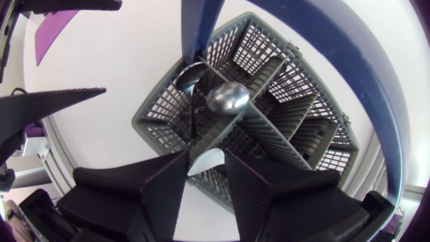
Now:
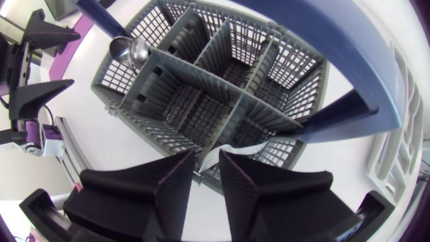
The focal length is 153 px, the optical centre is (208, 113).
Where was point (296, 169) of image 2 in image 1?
hidden
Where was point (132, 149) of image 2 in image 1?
hidden
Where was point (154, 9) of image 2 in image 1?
[236, 26]
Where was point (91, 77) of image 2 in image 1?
[91, 61]
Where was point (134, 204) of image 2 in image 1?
on the gripper
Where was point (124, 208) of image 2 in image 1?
on the gripper
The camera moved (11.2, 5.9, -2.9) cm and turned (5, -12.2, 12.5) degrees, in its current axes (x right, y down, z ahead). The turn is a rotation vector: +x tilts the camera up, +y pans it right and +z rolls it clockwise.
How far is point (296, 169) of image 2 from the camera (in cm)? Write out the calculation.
In image 1: hidden, so can't triangulate
Depth ≈ 19.8 cm
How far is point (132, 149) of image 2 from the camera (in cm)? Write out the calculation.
In image 1: hidden, so can't triangulate
Depth ≈ 25.1 cm
